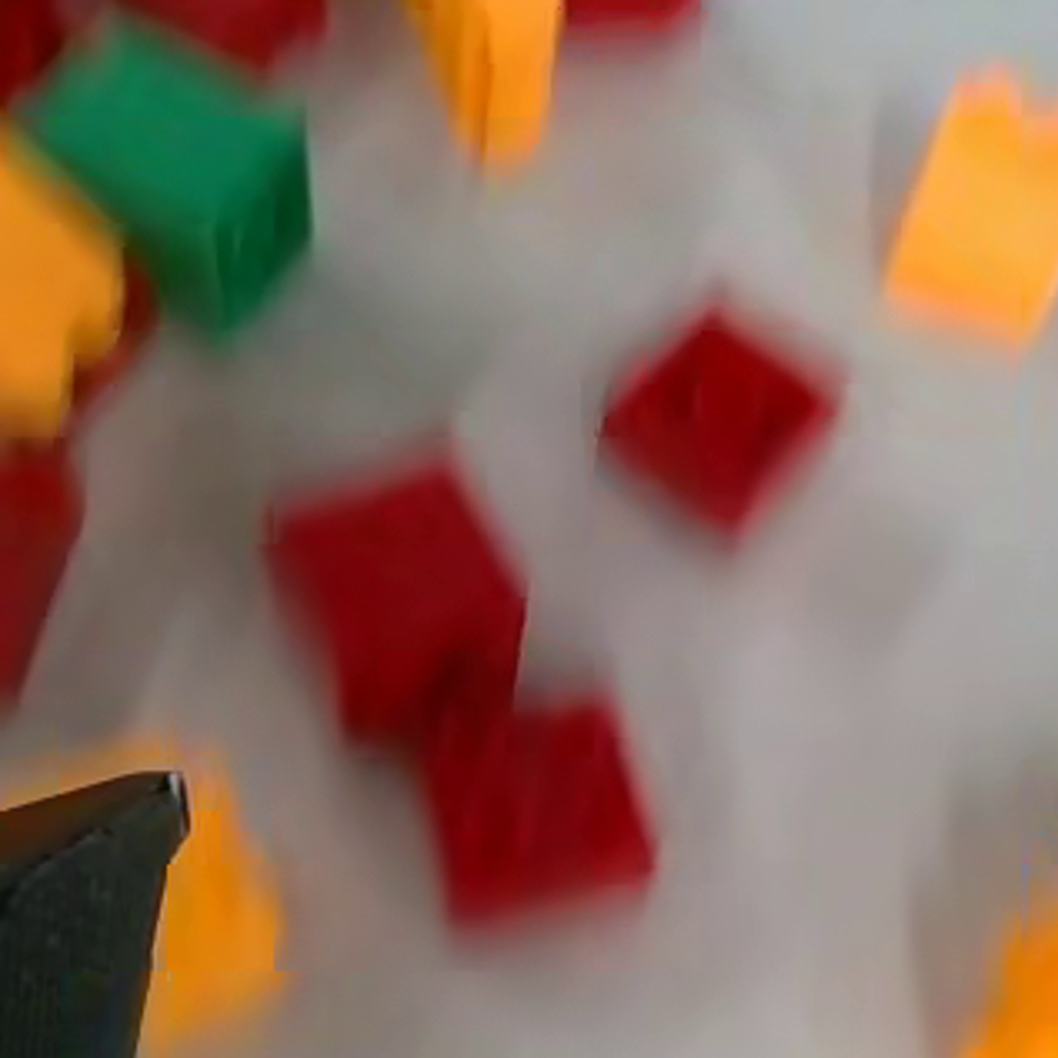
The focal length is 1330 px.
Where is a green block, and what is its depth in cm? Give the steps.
Location: (188, 161)
Edges: (114, 222), (265, 100)
Span in pixels = √((265 - 114)² + (222 - 100)²) = 194 px
Physical span ≈ 3.1 cm
Distance = focal length × physical span / span in pixels = 1330 × 3.1 / 194 = 21.3 cm
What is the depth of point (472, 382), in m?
0.225
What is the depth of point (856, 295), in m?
0.244
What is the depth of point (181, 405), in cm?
21.8
